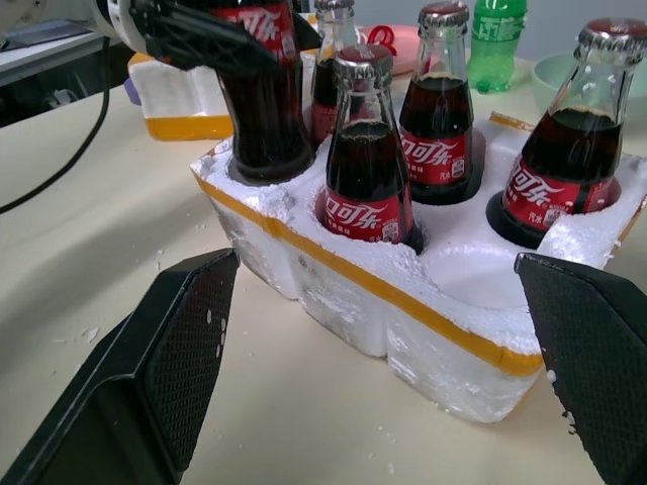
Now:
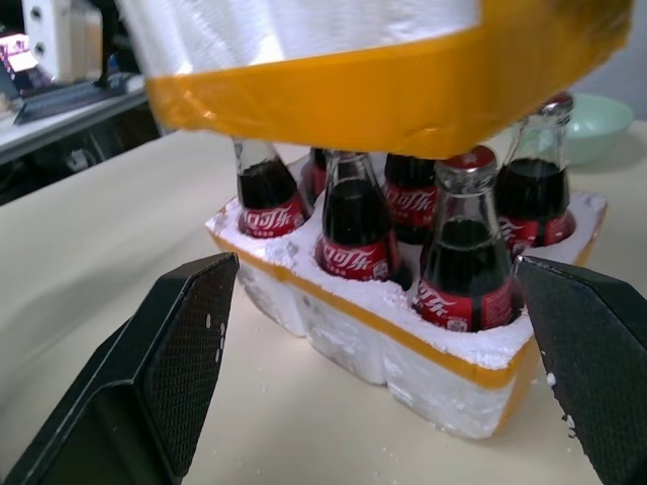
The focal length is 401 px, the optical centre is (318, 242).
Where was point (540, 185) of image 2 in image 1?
[589, 141]
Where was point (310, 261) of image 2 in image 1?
[310, 215]
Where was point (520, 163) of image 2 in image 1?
[568, 113]
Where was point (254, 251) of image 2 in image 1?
[245, 199]
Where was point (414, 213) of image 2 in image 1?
[431, 168]
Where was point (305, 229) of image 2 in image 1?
[305, 179]
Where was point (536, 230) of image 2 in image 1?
[576, 195]
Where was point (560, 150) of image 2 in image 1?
[621, 99]
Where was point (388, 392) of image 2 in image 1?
[387, 366]
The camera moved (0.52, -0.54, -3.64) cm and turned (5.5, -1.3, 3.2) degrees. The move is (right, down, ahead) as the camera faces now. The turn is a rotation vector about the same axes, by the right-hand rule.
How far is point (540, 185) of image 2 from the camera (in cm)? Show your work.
Match in image 1: (589, 141)
Lens distortion: small
With the camera's turn undone = (589, 141) rotated by (-5.5, 1.3, -3.2) degrees = (592, 165)
Shift in x = 592 - 540 = 52 px
Pixels from centre = 592 - 318 = 274 px
Depth = (focal length · move right - pixels from centre · move ahead) / shift = (401 · 0.52 - 274 · (-3.64)) / 52 = (208.52 - (-997.36)) / 52 = 1205.88 / 52 = 23.2 cm
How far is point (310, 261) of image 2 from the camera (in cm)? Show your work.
Match in image 1: (310, 215)
Lens distortion: small
With the camera's turn undone = (310, 215) rotated by (-5.5, 1.3, -3.2) degrees = (319, 254)
Shift in x = 319 - 310 = 9 px, too small to triangulate
Depth by eye ≈ 26.6 cm
